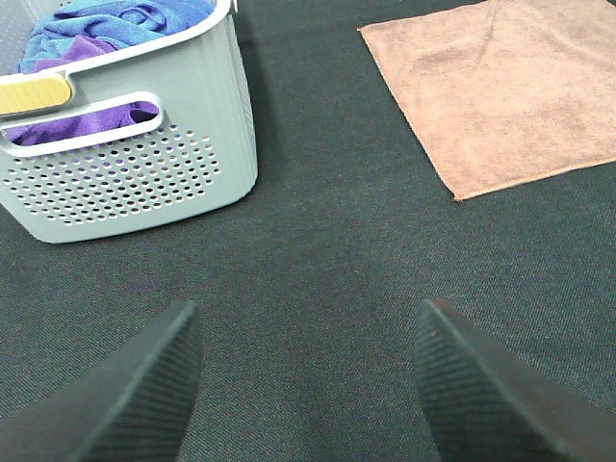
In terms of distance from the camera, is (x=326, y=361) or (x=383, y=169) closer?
(x=326, y=361)

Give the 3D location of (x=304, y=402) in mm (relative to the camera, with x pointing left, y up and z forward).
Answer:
(1, -138, 342)

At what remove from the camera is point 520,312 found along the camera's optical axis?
0.37m

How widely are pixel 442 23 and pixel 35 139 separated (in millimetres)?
514

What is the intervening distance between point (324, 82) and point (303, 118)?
71 mm

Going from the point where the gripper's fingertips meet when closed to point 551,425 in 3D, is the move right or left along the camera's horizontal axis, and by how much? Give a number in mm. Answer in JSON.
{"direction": "right", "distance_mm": 34}

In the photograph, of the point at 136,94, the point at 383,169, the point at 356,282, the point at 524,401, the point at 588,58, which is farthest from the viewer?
the point at 588,58

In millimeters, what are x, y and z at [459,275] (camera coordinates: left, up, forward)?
(-127, -55, 396)

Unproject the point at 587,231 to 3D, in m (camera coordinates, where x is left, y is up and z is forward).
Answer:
(-0.241, -0.018, 0.411)

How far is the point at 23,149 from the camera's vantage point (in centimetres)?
35.7

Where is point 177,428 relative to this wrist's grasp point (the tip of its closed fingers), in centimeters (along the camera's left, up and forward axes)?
(2.7, -1.5, -1.8)

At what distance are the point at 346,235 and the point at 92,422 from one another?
14.61 inches

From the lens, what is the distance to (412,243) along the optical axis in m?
0.42

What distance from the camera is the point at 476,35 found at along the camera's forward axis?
0.61 m

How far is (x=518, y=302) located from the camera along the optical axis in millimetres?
375

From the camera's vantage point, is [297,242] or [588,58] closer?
[297,242]

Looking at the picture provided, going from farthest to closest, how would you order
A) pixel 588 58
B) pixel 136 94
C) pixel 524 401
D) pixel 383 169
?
1. pixel 588 58
2. pixel 383 169
3. pixel 136 94
4. pixel 524 401

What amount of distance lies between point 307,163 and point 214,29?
18.9 cm

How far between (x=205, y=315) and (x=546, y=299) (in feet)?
0.89

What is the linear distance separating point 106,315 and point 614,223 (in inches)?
17.38

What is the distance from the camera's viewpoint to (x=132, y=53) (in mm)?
317

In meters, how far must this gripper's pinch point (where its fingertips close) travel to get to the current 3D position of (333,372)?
0.25

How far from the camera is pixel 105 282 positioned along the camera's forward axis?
1.398ft

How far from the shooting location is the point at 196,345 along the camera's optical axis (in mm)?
116

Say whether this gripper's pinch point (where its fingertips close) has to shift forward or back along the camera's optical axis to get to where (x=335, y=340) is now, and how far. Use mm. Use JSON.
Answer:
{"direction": "forward", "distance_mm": 249}

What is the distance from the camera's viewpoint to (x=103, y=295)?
41.7cm

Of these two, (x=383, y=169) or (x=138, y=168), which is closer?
(x=138, y=168)
